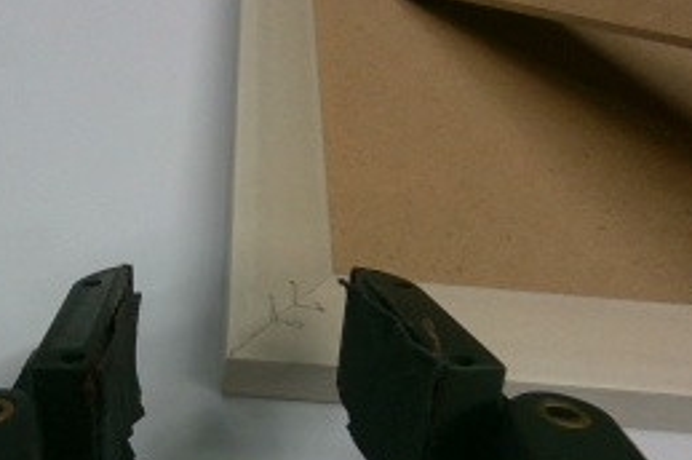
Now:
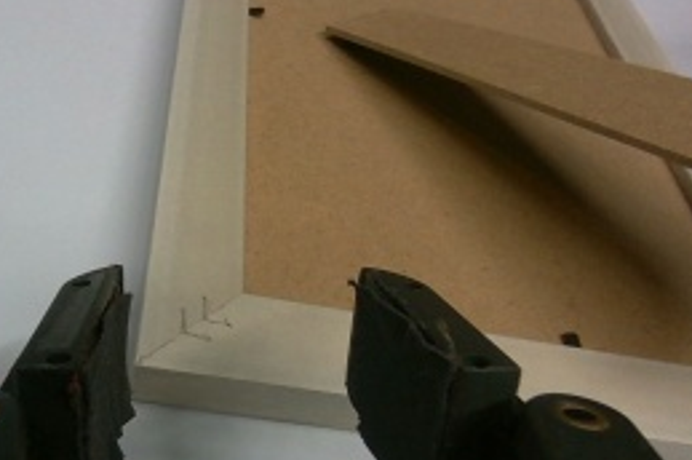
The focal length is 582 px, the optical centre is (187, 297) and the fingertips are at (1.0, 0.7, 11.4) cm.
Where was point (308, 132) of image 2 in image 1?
[387, 96]
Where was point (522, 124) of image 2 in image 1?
[631, 61]
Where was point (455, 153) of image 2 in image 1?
[550, 103]
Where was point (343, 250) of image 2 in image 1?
[437, 219]
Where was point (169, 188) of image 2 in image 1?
[248, 173]
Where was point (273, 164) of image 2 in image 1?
[353, 134]
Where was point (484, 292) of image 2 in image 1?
[603, 253]
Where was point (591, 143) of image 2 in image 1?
out of view
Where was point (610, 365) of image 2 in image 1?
out of view
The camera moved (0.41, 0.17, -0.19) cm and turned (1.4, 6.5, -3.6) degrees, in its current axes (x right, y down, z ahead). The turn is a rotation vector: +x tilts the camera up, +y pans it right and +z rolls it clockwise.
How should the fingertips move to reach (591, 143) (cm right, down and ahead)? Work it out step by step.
Match in image 1: out of view, so can't triangulate
Depth by eye ≈ 20.1 cm
Right of the camera ≈ 14.1 cm
Down from the camera ≈ -5.4 cm
From the fingertips = (right, down, depth) − fingertips = (14.1, -5.4, 20.1) − (1.0, 0.7, 11.4) = (13.1, -6.1, 8.7) cm
Between the fingers? no
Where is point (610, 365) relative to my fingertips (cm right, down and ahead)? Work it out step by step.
Match in image 1: out of view, so can't triangulate
Depth by eye ≈ 14.6 cm
Right of the camera = (x − centre x) × depth / focal length = (610 − 187) × 14.6 / 582 = 10.6 cm
Down from the camera = (y − centre y) × depth / focal length = (365 − 297) × 14.6 / 582 = 1.7 cm
From the fingertips = (right, down, depth) − fingertips = (10.6, 1.7, 14.6) − (1.0, 0.7, 11.4) = (9.6, 1.0, 3.2) cm
Between the fingers? no
